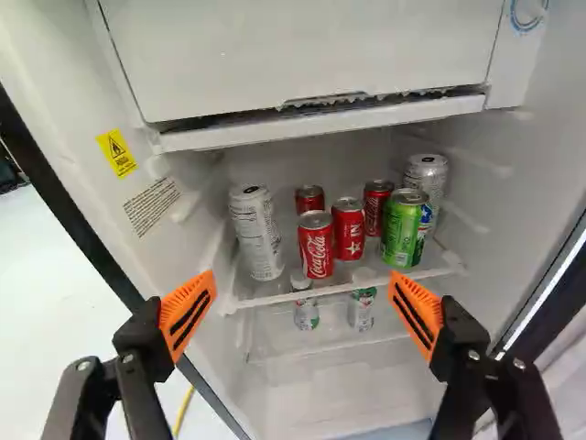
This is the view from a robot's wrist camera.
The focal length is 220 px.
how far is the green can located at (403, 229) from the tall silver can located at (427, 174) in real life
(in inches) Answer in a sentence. In the real scene, the tall silver can located at (427, 174) and the green can located at (403, 229) are separated by 4 inches, point to point.
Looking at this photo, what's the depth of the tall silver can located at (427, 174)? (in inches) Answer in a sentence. From the viewpoint of this photo, the tall silver can located at (427, 174) is 13 inches away.
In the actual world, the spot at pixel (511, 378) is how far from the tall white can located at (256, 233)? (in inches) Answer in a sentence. A straight line from the spot at pixel (511, 378) to the tall white can located at (256, 233) would be 11 inches long.
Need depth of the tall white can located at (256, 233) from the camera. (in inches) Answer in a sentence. The picture puts the tall white can located at (256, 233) at a depth of 12 inches.
